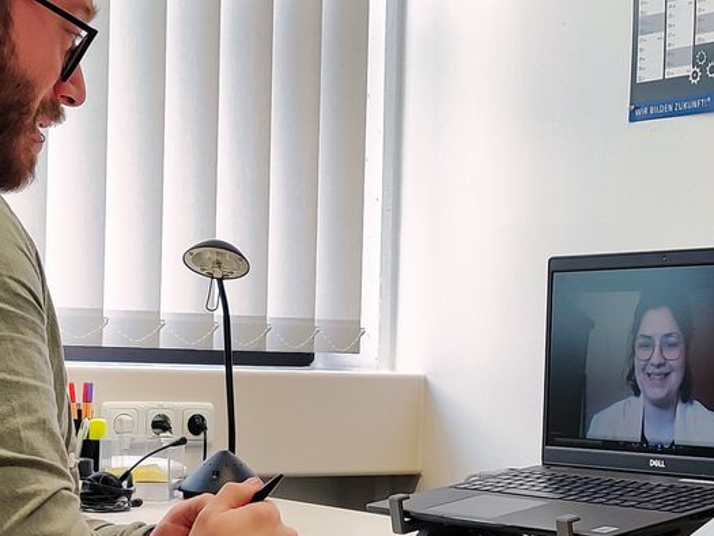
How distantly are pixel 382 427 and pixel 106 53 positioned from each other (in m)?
0.90

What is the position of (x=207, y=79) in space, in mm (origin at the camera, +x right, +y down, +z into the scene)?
(-282, -357, 2827)

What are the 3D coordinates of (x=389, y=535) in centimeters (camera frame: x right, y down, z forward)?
(4, 34, 183)

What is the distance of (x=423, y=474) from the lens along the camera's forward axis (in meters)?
2.99

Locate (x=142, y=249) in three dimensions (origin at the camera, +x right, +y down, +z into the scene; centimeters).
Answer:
(-40, -3, 274)

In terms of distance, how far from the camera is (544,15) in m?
2.80

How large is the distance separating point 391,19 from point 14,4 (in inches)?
77.7

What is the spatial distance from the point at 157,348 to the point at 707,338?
149 centimetres

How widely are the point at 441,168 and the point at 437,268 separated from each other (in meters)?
0.21

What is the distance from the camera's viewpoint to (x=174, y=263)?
2.79 m

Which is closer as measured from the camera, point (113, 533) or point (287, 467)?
point (113, 533)

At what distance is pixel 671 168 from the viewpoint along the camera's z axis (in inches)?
98.1

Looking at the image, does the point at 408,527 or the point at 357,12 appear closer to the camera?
the point at 408,527

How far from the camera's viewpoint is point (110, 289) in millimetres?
2727

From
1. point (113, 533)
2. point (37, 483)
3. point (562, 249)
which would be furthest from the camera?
point (562, 249)

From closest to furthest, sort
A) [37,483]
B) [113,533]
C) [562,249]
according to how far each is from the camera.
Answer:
[37,483], [113,533], [562,249]

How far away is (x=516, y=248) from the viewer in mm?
2819

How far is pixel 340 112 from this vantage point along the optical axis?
3.01 meters

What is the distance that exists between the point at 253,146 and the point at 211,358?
0.42 meters

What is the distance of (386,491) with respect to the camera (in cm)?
303

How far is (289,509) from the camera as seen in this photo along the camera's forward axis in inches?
82.0

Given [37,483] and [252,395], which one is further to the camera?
[252,395]

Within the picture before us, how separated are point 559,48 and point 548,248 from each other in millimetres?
377
